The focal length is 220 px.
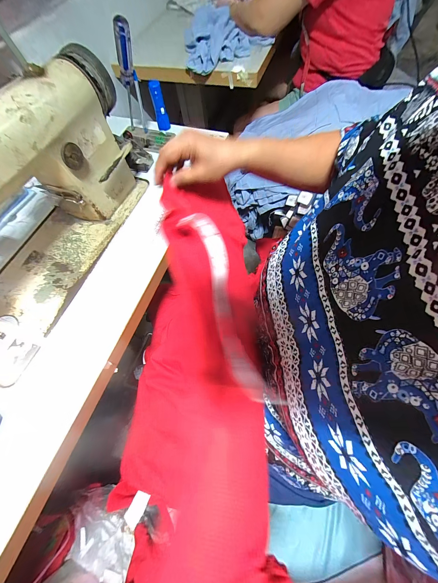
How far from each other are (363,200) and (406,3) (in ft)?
4.883

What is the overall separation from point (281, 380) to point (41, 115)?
474 millimetres

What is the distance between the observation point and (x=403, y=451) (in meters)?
0.136

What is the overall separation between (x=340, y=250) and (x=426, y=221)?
62 millimetres

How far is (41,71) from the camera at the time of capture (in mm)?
312

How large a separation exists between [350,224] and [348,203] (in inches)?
1.00

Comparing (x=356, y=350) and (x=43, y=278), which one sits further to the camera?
(x=43, y=278)

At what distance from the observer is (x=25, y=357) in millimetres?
347

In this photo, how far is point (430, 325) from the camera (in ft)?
0.497

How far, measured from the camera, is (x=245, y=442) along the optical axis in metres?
0.271

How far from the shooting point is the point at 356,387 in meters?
0.167

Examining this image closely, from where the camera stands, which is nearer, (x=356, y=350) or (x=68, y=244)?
(x=356, y=350)

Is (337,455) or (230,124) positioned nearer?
(337,455)

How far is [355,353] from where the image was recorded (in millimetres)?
186

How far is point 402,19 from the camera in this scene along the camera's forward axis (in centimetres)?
96.1

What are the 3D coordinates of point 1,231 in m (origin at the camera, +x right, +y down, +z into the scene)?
(-0.469, -0.130, 0.464)

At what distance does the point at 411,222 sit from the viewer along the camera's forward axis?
172 mm

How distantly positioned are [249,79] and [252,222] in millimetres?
449

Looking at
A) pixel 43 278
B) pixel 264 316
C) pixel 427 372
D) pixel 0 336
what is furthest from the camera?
pixel 43 278

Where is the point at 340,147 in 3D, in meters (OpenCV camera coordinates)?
(0.179, -0.214, 0.319)

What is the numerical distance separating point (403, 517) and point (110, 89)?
0.654m

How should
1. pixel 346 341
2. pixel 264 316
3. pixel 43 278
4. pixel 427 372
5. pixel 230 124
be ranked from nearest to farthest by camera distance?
pixel 427 372, pixel 346 341, pixel 264 316, pixel 43 278, pixel 230 124

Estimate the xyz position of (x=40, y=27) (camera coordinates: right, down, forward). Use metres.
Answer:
(-0.449, -0.667, 0.544)
